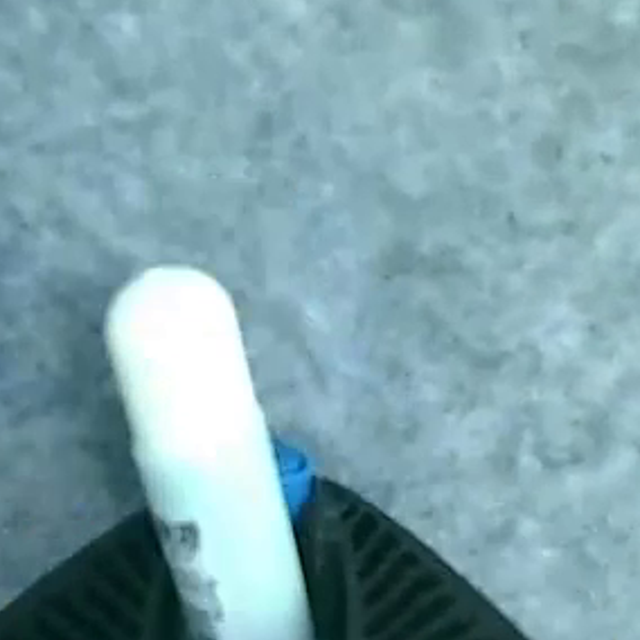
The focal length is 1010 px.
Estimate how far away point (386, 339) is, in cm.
11.4
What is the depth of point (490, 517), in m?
0.122
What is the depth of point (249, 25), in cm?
10.2
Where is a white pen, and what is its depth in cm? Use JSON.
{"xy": [201, 460], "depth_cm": 9.8}
